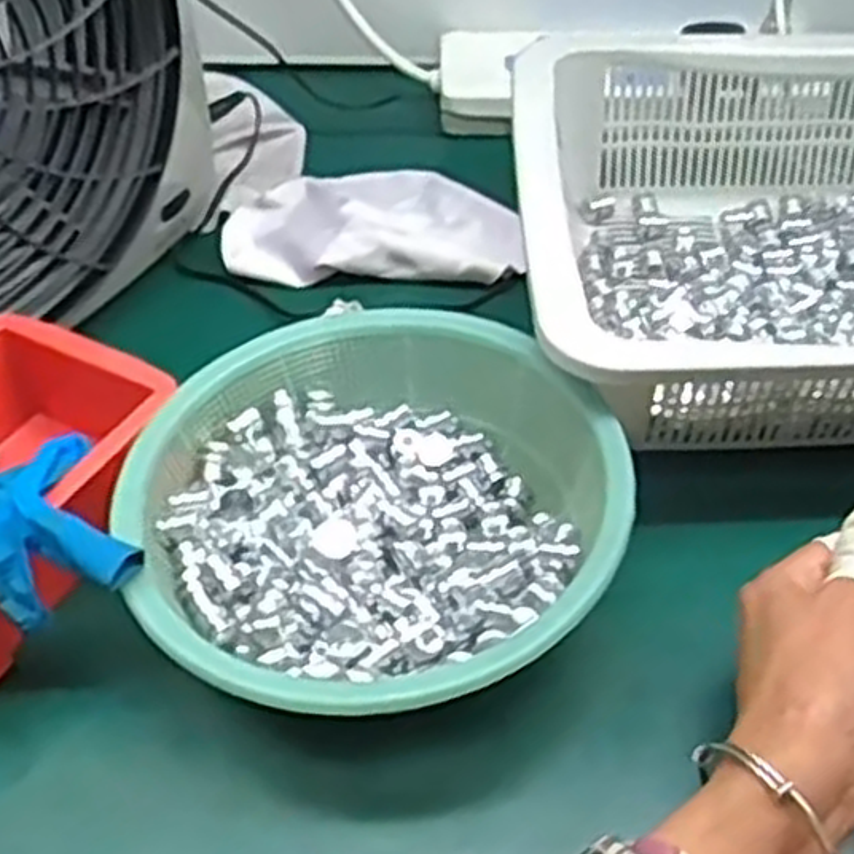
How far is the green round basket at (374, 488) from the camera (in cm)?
43.1
